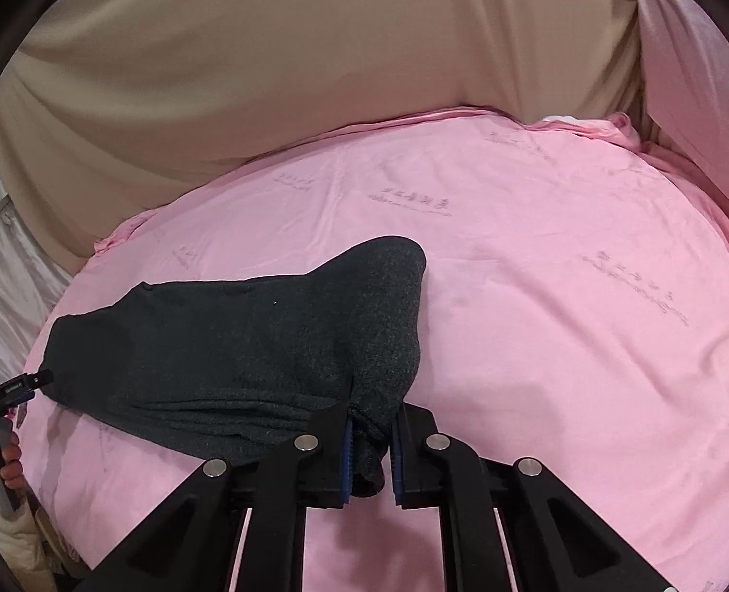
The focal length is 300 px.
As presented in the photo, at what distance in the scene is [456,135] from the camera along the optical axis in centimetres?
36.3

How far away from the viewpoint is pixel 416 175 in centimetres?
31.4

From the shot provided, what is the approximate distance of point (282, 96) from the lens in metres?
0.388

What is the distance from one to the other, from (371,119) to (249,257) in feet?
1.059

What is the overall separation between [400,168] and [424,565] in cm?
36.7

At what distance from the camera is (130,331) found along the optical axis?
0.814 ft

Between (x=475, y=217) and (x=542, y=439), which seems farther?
(x=475, y=217)

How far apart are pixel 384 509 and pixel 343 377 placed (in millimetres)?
67

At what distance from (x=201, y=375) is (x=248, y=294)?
7.4 centimetres

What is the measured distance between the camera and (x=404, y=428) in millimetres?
82

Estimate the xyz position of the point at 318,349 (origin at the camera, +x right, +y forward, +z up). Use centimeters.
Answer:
(-2.5, 15.9, -2.8)

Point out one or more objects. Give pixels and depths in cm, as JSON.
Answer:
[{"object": "dark grey pants", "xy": [257, 353], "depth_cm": 17.4}]

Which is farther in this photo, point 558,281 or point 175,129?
point 175,129

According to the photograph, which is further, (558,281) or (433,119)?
(433,119)

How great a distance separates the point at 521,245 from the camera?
7.76 inches

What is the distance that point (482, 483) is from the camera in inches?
2.20

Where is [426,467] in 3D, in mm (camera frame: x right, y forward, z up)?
(16, 68, -44)

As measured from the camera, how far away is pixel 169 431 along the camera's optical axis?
170mm
